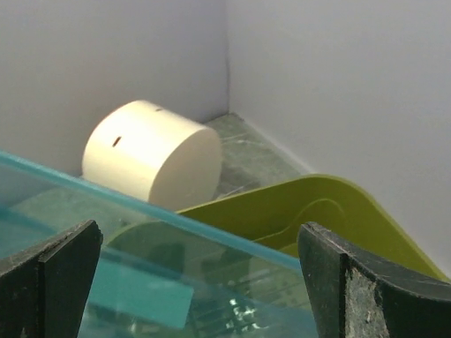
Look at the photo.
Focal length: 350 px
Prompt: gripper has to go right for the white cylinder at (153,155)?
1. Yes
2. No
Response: 2

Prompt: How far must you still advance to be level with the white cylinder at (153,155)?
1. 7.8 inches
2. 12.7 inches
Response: 2

